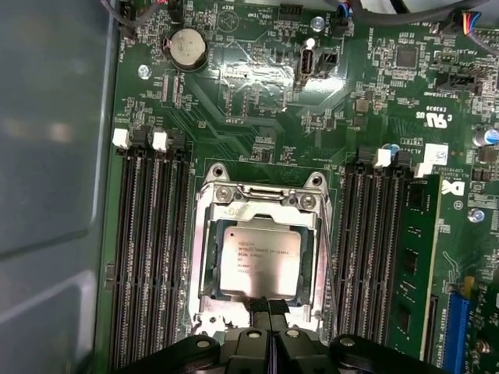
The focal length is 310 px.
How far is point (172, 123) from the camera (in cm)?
17.4
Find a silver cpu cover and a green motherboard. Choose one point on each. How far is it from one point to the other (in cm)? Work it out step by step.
Silver cpu cover: at (260, 245), depth ≈ 16.8 cm
Green motherboard: at (242, 112), depth ≈ 17.4 cm
Offset in the image plane ≈ 7.4 cm
Depth offset = 17.4 − 16.8 = 0.6 cm
Straight-line distance = √(offset in the image plane² + depth offset²) = √(7.4² + 0.6²) = 7.4 cm
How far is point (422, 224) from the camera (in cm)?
15.2
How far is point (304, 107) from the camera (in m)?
0.17
